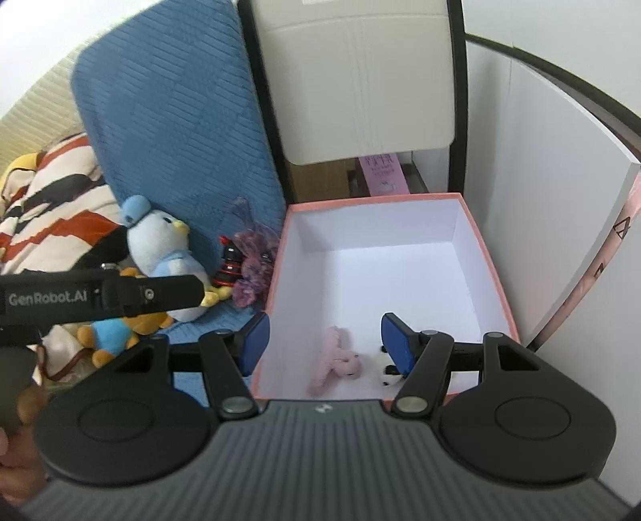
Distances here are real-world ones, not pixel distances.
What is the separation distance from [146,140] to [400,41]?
41.1 cm

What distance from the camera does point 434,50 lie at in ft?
1.03

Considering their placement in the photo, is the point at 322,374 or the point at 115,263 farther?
the point at 115,263

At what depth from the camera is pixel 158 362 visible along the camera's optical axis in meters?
0.07

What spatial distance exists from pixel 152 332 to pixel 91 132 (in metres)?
0.38

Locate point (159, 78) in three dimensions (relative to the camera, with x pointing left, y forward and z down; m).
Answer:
(0.242, 0.316, -0.270)

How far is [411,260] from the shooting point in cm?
51.0

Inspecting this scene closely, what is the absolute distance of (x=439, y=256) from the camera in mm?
500

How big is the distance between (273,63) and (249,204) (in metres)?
0.23

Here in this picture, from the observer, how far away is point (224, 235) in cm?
51.0

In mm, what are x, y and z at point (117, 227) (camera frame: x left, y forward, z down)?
(461, 536, -87)

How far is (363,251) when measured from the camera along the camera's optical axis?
53.8 cm

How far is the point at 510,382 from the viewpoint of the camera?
0.202ft

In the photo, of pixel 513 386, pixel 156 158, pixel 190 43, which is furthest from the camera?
pixel 156 158

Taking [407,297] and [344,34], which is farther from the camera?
[407,297]

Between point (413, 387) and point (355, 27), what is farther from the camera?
point (355, 27)

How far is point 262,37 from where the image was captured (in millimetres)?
313

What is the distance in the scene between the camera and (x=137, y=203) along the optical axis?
445 millimetres

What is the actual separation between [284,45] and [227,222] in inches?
11.92

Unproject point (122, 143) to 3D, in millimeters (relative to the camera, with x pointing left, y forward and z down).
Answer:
(349, 391, -210)

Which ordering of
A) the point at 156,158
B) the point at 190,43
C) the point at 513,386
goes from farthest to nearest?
1. the point at 156,158
2. the point at 190,43
3. the point at 513,386

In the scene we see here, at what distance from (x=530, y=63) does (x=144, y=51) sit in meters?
0.53

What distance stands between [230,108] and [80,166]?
0.67 meters
